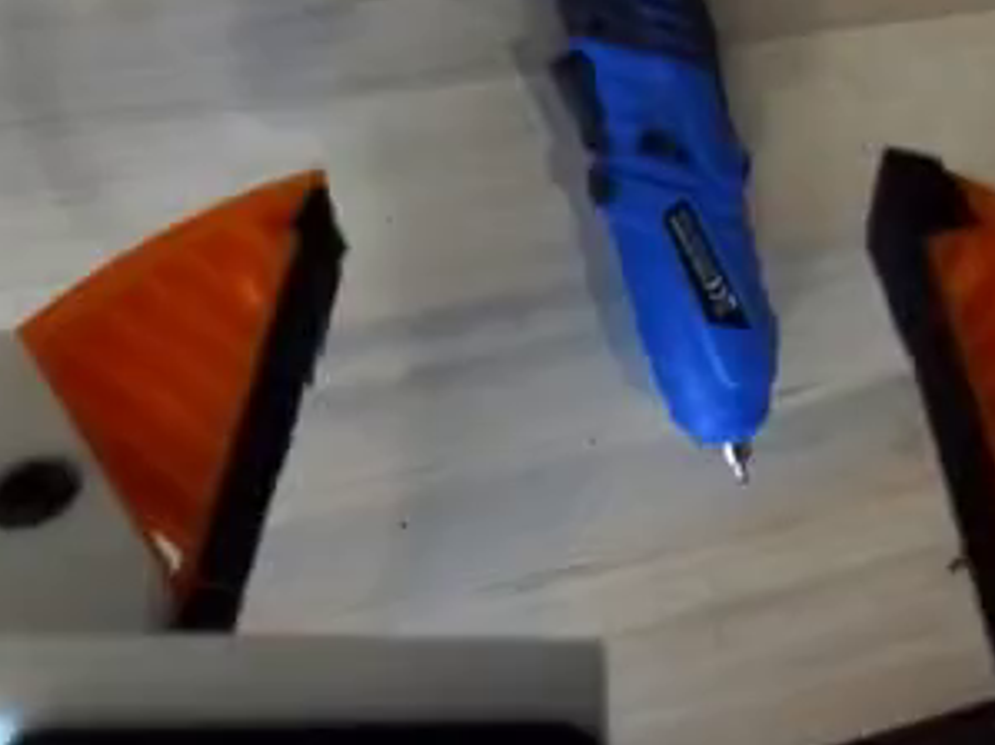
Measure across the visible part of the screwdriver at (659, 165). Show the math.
Actual size ≈ 5.4 cm
Edge pixels: (586, 186), (744, 143)
Size in pixels = sqrt((744 - 586)^2 + (186 - 143)^2) = 164 px
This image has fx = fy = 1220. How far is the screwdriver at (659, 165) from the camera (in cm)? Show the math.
Distance from the camera = focal length * actual size / size in pixels = 1220 * 5.4 / 164 = 40.2 cm
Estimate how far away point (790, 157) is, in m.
0.44
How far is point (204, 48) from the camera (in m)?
0.37
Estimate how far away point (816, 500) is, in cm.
46.9
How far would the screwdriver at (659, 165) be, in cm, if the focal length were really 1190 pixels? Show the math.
Distance from the camera = focal length * actual size / size in pixels = 1190 * 5.4 / 164 = 39.2 cm
